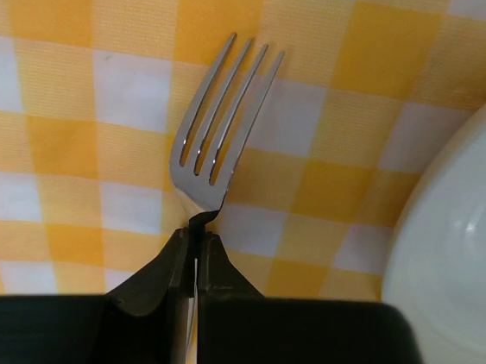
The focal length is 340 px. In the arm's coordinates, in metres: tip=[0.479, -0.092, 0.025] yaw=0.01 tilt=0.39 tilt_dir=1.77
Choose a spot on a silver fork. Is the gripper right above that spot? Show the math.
Silver fork: at (201, 195)
Going straight down, the gripper lands at: (196, 240)
Offset right in the image ≈ 0.003 m
Offset up in the image ≈ 0.026 m
Image right, in the arm's axes = (cos(yaw), sin(yaw)) = (cos(0.01), sin(0.01)) = (1.000, 0.010)
Image up, in the arm's axes = (-sin(yaw), cos(yaw)) = (-0.010, 1.000)
Move = offset right × image right + offset up × image up = 0.003 × (1.000, 0.010) + 0.026 × (-0.010, 1.000) = (0.003, 0.026) m
Goal = tip + move = (0.479, -0.092) + (0.003, 0.026) = (0.482, -0.066) m
Distance to move = √(0.003² + 0.026²) = 0.026 m
Lined up (within 0.02 m)? 0.026 ≥ 0.02, so no
